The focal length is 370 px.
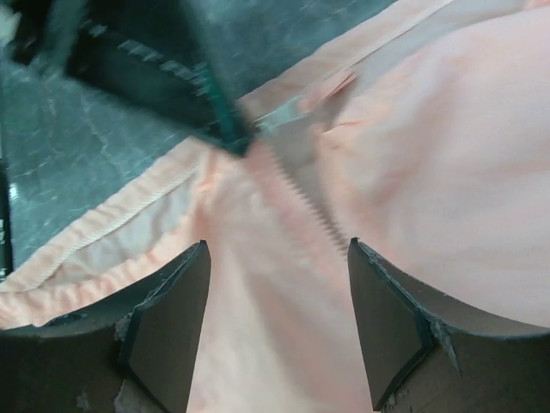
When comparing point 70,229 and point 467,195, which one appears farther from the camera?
point 70,229

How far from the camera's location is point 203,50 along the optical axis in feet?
0.511

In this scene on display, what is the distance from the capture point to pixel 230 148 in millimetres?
168

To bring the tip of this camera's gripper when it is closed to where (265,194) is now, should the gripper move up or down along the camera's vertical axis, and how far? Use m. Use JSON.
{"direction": "up", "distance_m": 0.024}

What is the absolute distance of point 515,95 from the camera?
0.190 m

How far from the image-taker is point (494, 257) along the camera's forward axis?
7.18 inches

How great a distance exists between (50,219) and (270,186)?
0.156 m

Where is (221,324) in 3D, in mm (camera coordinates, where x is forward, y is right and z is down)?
(199, -29, 63)

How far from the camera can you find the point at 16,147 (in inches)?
10.81

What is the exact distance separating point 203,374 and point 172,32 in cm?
16.2

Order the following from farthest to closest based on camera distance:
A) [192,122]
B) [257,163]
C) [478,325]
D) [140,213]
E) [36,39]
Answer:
[140,213] → [257,163] → [192,122] → [36,39] → [478,325]

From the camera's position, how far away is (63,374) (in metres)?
0.053

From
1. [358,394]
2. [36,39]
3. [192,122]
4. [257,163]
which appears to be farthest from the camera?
[257,163]

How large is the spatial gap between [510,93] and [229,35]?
176 mm

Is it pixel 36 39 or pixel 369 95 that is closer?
pixel 36 39

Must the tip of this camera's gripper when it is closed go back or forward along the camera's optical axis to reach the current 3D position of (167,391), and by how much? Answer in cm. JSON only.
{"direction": "back", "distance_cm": 5.5}

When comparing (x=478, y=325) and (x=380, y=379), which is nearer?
(x=478, y=325)

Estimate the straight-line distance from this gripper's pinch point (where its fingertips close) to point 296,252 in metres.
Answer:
0.056

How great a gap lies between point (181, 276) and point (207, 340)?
0.102 meters

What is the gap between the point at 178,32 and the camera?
15.2 centimetres

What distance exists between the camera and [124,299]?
89 mm

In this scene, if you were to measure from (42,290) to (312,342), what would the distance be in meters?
0.171

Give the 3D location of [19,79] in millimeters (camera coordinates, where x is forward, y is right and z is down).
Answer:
(289, -197, -98)

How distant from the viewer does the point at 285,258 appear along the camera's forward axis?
204 millimetres

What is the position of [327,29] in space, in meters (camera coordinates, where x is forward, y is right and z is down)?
(0.236, 0.034, -0.113)

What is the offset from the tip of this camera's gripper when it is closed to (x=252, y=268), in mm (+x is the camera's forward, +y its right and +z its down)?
(56, -14, 17)

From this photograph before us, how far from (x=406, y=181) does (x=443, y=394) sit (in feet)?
0.483
